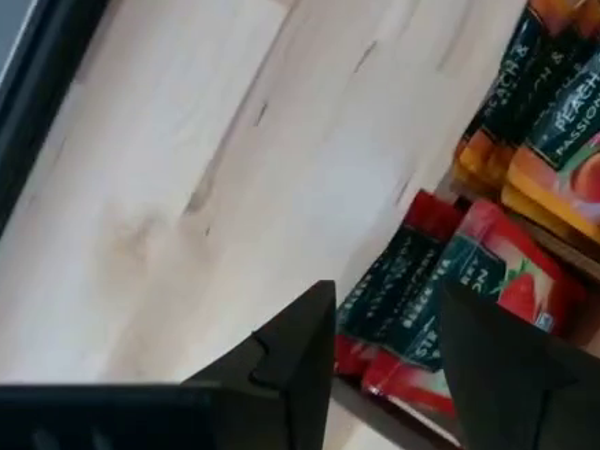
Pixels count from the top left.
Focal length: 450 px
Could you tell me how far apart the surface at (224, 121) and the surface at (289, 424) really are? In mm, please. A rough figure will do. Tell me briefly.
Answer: Straight line: 190 millimetres.
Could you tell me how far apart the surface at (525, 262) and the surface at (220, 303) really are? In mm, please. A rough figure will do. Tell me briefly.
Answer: Straight line: 150 millimetres.
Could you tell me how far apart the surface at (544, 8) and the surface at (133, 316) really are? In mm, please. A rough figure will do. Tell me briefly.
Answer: Straight line: 232 millimetres.
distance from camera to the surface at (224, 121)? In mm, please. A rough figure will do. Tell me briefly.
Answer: 228 millimetres, roughly.
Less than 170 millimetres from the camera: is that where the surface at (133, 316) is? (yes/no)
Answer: No
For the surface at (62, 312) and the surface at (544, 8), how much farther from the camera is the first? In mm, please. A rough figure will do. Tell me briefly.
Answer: The surface at (62, 312) sits 141 millimetres further back.
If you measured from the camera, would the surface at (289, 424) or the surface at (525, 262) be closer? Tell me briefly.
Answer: Going with the surface at (289, 424).
